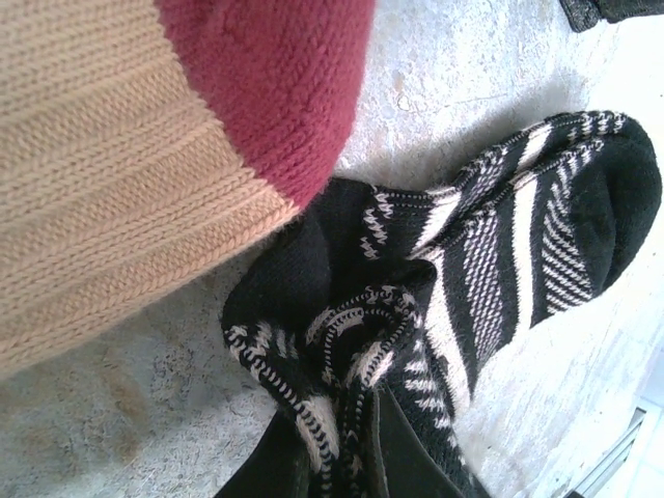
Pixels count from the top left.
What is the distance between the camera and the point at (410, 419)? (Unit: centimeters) 9.6 cm.
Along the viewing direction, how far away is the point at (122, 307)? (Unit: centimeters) 6.1 cm.
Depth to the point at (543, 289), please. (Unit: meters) 0.158 m.
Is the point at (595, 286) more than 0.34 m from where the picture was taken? Nope.
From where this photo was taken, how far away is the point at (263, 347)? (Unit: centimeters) 7.7 cm.
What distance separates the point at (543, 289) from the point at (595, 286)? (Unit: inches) 1.1 in.
